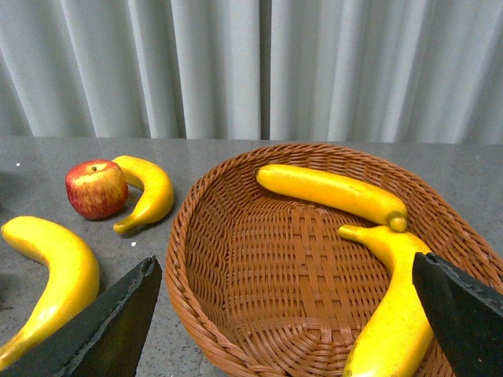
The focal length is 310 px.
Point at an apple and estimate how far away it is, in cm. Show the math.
Pixel: (97, 184)
Edges: (90, 160), (104, 217)
Apparent size = √((104 − 90)² + (217 − 160)²) = 59 px
True size ≈ 7.4 cm
Depth = focal length × true size ÷ apparent size = 310 × 7.4 ÷ 59 = 38.9 cm
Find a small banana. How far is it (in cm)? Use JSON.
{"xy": [390, 347], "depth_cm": 19.2}
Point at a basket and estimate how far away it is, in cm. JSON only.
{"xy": [275, 294], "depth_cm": 27.6}
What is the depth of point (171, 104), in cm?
64.3
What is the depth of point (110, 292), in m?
0.080
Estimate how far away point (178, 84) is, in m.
0.623
